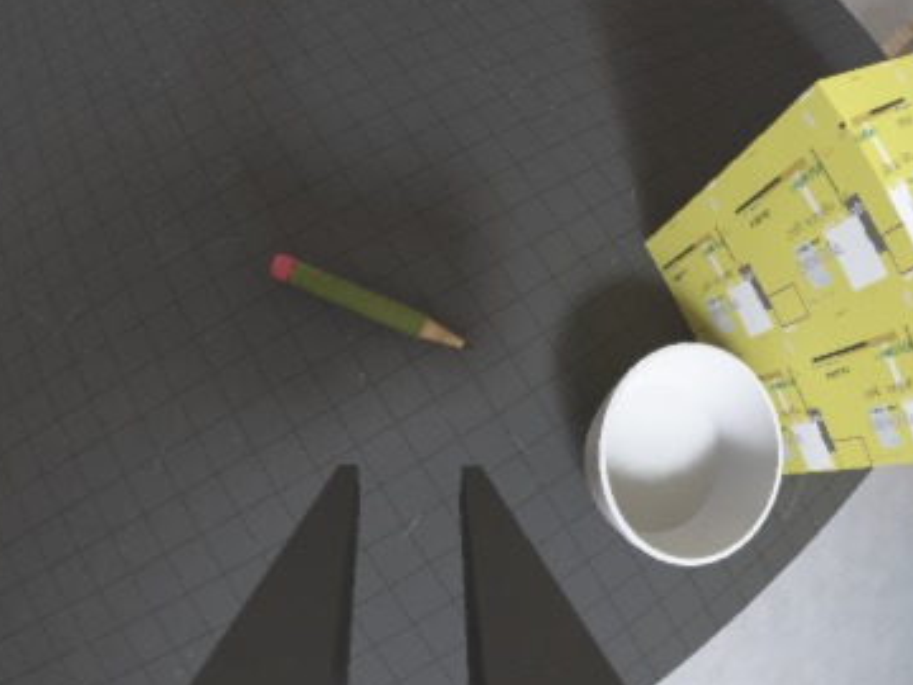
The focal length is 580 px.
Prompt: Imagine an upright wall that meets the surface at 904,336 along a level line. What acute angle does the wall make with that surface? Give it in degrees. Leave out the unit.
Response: 0

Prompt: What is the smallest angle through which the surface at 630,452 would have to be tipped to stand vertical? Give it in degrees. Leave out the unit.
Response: 90

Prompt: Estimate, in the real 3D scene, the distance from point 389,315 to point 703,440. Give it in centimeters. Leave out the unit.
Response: 14.5

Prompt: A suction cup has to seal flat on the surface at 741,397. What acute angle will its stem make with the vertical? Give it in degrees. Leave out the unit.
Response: 79

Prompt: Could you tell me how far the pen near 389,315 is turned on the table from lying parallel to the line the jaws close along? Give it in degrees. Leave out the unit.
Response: 22

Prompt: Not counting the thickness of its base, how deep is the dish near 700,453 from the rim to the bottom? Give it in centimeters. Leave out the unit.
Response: 3.4

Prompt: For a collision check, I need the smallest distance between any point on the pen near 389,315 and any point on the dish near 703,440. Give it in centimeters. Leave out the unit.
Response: 5.4

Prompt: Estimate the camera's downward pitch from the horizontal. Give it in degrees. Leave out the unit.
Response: 74

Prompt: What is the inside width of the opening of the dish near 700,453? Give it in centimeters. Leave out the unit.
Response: 7.8

